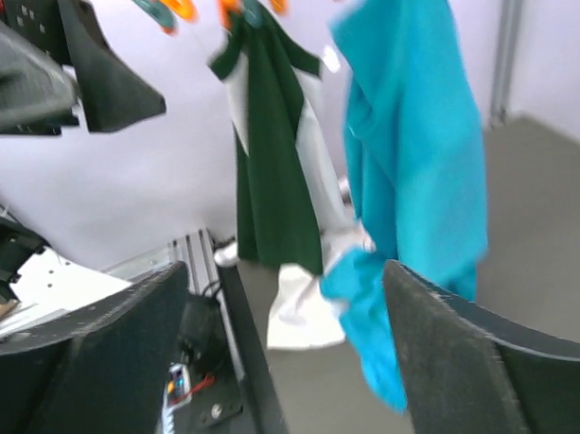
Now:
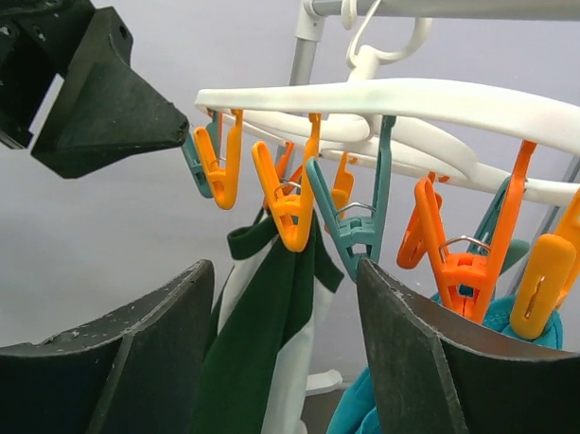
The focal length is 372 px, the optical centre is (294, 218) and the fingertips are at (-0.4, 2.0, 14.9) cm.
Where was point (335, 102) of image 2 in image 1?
out of view
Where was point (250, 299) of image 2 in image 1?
[254, 111]
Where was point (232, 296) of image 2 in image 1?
[241, 115]
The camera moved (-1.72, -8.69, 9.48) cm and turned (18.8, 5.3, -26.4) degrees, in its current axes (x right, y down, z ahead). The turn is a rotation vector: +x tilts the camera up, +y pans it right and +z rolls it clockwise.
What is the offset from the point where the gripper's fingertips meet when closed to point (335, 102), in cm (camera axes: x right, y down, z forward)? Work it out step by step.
Match in image 1: out of view, so can't triangulate
Estimated depth ≈ 14.5 cm
Right of the camera = (x - centre x) × depth / focal length = (335 - 294) × 14.5 / 372 = 1.6 cm
Down from the camera = (y - centre y) × depth / focal length = (102 - 218) × 14.5 / 372 = -4.5 cm
From the fingertips = (right, down, depth) - fingertips = (1.6, -4.5, 14.5) - (-0.4, 2.0, 14.9) = (2.0, -6.5, -0.4) cm
Between the fingers? no
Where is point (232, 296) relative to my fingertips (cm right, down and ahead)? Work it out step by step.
Match in image 1: (241, 115)
Lens distortion: small
Without the rotation = (241, 115) rotated by (-18.8, -5.3, 26.4) degrees = (232, 215)
Disparity in y = 215 - 296 = -81 px
Pixels from centre = 215 - 218 = -3 px
Depth = (focal length × move down - pixels from centre × move ahead) / disparity = (372 × (-8.69) - (-3) × 9.48) / (-81) = (-3232.68 - (-28.44)) / (-81) = -3204.24 / (-81) = 39.6 cm
Right of the camera = (x - centre x) × depth / focal length = (232 - 294) × 39.6 / 372 = -6.6 cm
Down from the camera = (y - centre y) × depth / focal length = (296 - 218) × 39.6 / 372 = 8.3 cm
From the fingertips = (right, down, depth) - fingertips = (-6.6, 8.3, 39.6) - (-0.4, 2.0, 14.9) = (-6.2, 6.3, 24.7) cm
Between the fingers? no
